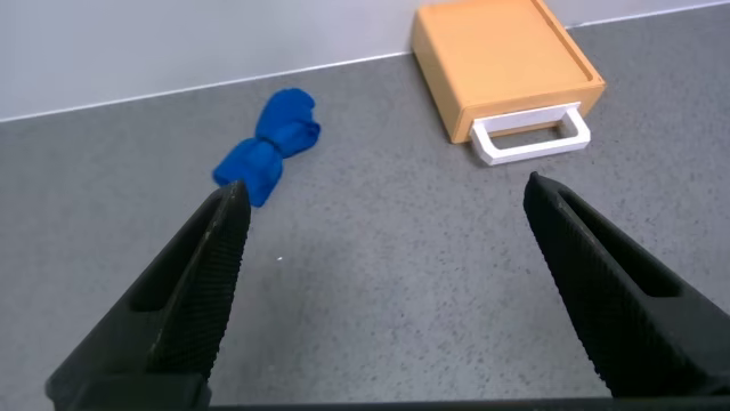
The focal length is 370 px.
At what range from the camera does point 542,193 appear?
108 millimetres

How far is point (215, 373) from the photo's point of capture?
1.251 ft

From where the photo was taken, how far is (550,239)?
4.10 inches

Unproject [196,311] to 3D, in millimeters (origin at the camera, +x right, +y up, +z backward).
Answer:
(-36, -24, -81)

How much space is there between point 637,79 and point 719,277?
1.068ft

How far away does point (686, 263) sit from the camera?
42.7 cm

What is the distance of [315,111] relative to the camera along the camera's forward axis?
1.849 ft

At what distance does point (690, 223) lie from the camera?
1.482 feet

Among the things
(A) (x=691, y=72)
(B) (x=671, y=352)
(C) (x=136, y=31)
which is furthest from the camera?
(A) (x=691, y=72)

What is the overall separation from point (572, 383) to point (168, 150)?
1.907ft

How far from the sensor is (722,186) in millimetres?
475

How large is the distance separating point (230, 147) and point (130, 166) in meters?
0.14

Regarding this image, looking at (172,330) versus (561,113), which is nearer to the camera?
(172,330)

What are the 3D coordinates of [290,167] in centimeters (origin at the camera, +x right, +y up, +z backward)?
(-9.4, 5.1, -51.2)

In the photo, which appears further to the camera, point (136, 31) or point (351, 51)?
point (351, 51)

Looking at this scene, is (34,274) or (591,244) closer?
(591,244)

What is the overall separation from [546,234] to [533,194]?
1.4 centimetres

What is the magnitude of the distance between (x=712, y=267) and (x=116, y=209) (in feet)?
2.42

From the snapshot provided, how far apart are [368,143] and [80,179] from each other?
40.9 cm

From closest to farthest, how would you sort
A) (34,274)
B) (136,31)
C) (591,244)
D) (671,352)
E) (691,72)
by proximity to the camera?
(671,352), (591,244), (34,274), (136,31), (691,72)

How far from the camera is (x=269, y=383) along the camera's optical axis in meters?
0.38

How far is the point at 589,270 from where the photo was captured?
87mm

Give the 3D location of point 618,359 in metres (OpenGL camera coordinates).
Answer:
(0.056, -0.033, -0.078)
